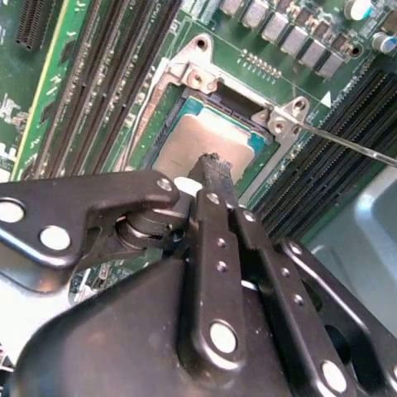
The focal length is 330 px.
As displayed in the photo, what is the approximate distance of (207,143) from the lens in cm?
16.3

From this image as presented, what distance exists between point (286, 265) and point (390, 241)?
0.313ft

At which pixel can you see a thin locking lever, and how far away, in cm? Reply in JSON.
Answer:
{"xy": [366, 152], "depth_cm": 12.0}

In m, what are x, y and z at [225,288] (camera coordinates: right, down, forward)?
(0.006, 0.021, 0.076)

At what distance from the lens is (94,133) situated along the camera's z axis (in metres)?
0.164

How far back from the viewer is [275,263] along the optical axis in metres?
0.098

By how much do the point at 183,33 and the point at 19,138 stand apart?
9.9 cm

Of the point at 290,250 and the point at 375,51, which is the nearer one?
the point at 290,250

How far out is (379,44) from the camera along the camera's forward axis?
142 millimetres

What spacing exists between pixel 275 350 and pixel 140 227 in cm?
5.5

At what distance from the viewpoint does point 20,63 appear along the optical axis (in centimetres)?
14.6

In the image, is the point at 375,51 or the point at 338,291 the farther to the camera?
the point at 375,51

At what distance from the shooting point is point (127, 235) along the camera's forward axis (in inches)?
4.26

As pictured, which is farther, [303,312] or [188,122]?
[188,122]

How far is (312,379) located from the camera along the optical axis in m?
0.065

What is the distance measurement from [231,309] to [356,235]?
0.452ft

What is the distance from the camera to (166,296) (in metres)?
0.074

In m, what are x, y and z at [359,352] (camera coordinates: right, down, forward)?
(0.045, 0.044, 0.094)
